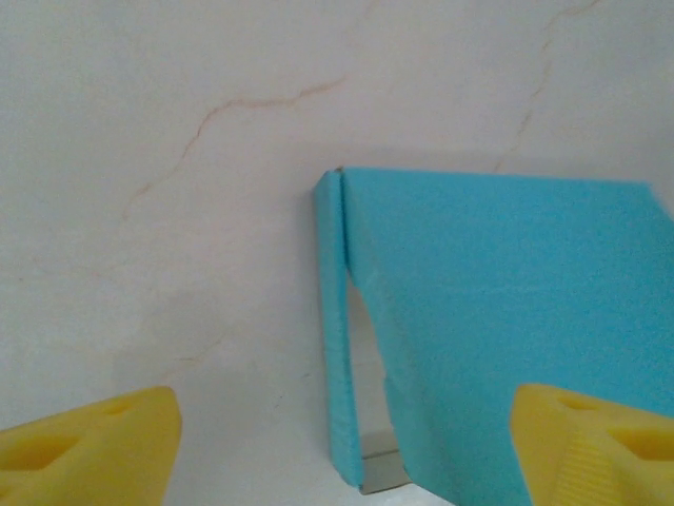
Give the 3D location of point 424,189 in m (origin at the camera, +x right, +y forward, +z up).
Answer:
(0.041, 0.193, 0.029)

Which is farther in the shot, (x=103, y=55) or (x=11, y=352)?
(x=103, y=55)

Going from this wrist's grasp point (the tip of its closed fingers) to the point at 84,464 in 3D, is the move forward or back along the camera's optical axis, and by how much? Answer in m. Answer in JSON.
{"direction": "back", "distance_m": 0.031}

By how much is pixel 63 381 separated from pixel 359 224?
0.131m

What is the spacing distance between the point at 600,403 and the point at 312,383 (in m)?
0.130

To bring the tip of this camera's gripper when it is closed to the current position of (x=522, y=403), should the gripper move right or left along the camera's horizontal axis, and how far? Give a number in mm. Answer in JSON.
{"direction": "right", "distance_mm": 38}

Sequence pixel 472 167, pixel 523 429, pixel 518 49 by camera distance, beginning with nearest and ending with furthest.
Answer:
1. pixel 523 429
2. pixel 472 167
3. pixel 518 49

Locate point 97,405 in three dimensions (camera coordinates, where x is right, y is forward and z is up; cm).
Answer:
(-4.8, 8.2, -3.0)

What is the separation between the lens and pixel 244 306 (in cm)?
18.4

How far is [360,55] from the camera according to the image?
223mm

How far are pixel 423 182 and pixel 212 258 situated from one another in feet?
0.337

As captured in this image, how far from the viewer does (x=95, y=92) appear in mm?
176

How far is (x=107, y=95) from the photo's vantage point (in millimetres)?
178

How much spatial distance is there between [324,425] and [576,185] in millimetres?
187

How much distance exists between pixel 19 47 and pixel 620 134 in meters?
0.347

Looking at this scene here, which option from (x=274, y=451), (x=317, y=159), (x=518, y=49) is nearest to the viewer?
(x=274, y=451)

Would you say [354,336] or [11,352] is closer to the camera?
[11,352]

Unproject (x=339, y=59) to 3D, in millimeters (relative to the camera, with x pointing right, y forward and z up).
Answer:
(1, 218, 102)

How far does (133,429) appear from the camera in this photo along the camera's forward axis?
76mm

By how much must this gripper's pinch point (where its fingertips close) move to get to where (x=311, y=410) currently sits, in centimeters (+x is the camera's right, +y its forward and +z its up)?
(-1.4, 9.3, -3.7)

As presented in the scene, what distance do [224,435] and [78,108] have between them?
0.151 metres

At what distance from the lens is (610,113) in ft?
0.931

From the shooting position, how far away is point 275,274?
19.0 centimetres

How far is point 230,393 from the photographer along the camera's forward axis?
0.176 meters

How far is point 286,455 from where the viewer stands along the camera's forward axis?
180 millimetres

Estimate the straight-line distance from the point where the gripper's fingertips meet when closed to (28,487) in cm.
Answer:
5.8

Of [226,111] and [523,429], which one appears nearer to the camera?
[523,429]
